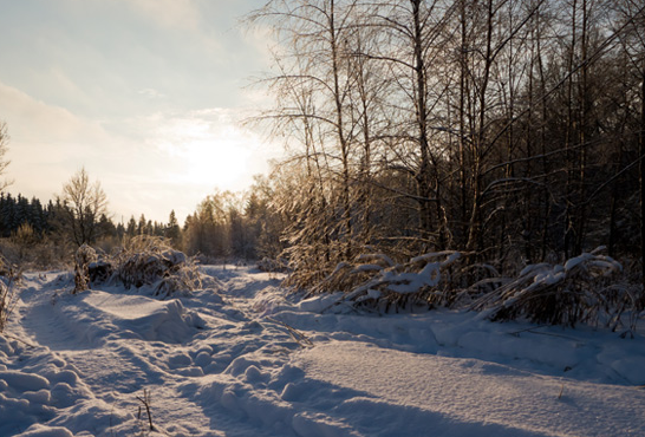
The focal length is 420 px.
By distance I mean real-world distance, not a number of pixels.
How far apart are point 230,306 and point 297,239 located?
1.70 m

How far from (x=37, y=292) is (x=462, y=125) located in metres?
7.92

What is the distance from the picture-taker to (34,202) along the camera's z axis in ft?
142

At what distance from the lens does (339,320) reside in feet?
14.7

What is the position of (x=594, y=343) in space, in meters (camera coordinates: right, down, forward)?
(1.89, 0.93, 3.43)

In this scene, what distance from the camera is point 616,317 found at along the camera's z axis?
3839 mm

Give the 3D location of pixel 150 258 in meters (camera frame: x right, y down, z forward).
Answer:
(-3.55, 0.82, 7.92)

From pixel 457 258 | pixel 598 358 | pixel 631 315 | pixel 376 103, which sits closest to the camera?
pixel 598 358

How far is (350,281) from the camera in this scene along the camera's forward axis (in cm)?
555

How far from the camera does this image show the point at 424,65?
5751 mm

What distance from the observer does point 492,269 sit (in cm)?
498

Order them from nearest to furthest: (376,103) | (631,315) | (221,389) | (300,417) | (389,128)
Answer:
(300,417)
(221,389)
(631,315)
(389,128)
(376,103)

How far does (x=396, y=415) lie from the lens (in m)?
2.21

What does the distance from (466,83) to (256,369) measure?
4.47 metres

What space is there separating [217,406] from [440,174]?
4.23 m

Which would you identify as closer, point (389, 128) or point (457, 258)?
point (457, 258)

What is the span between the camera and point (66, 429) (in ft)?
5.72

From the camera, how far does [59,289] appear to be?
23.4ft

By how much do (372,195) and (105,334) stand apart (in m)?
3.79

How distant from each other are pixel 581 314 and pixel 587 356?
0.76 m

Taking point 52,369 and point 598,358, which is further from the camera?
point 598,358

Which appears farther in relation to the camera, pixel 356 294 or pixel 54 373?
pixel 356 294

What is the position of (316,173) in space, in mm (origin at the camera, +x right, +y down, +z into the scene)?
(-211, -673, 6694)
